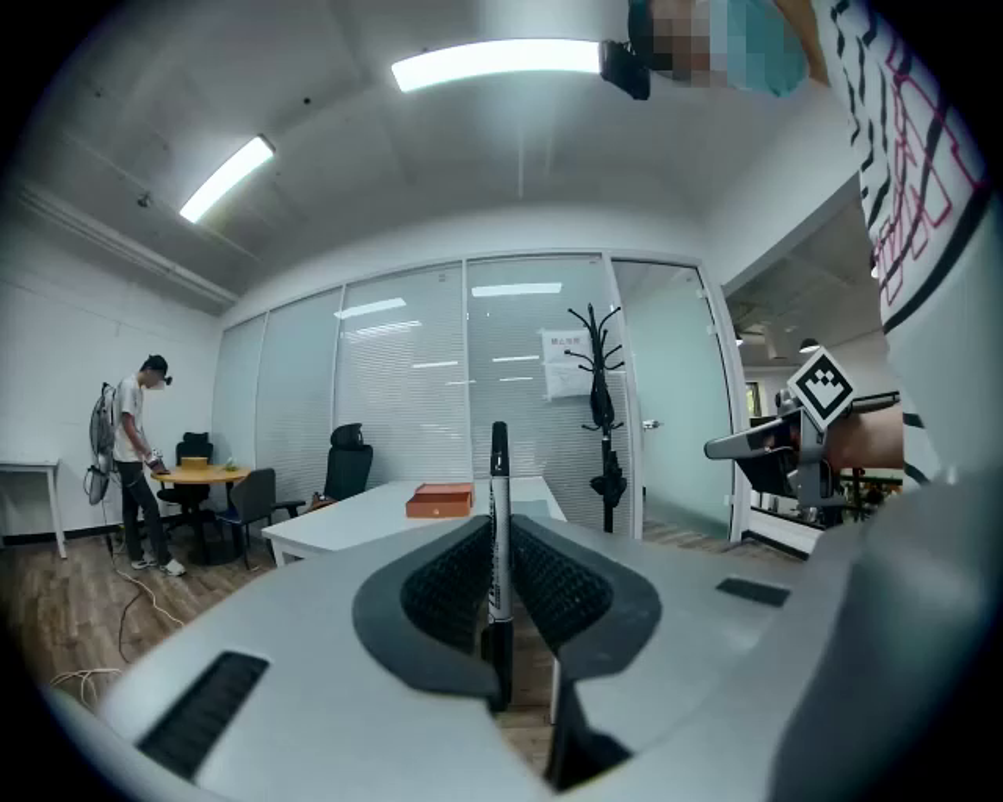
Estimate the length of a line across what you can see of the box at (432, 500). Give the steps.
Real size ≈ 26.3 cm
Edge pixels: (409, 500), (472, 500)
Size in the image = 472 - 409 = 63 px
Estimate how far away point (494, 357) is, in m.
1.605
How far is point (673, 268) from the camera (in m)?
1.664
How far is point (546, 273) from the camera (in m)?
1.652
